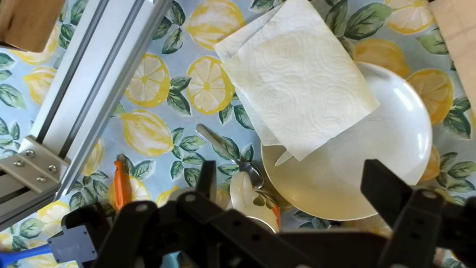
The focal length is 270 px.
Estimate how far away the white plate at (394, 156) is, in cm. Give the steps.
True size ≈ 21.3 cm
Edges: (291, 203), (418, 96)
Apparent size = √((418 − 291)² + (203 − 96)²) = 166 px
Distance from the camera = focal length × true size ÷ apparent size = 270 × 21.3 ÷ 166 = 34.6 cm
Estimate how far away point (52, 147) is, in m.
0.412
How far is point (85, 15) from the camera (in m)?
0.359
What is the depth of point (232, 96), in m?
0.395
